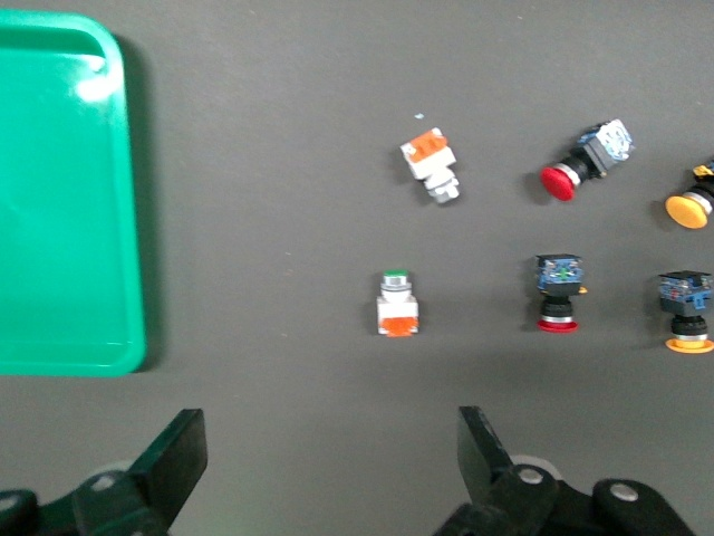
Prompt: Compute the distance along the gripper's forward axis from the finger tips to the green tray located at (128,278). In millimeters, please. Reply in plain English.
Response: The forward distance from the fingertips along the gripper's axis to the green tray located at (128,278) is 248mm.

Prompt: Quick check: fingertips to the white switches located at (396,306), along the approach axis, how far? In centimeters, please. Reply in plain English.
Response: For the fingertips to be even with the white switches located at (396,306), the arm must advance 25.7cm.

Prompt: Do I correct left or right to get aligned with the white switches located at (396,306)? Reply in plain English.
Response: The white switches located at (396,306) lies to the gripper's right.

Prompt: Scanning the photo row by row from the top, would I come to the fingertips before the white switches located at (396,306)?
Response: No.

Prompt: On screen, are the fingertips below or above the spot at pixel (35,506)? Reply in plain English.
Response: The fingertips appear above the spot at pixel (35,506) in the photo.

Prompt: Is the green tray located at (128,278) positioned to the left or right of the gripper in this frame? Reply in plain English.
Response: The green tray located at (128,278) lies to the gripper's left.

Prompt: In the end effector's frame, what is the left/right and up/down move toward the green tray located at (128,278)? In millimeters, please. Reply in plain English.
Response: In gripper coordinates, pointing the fingers straight at the green tray located at (128,278) calls for a shift of 210mm left and 35mm up.

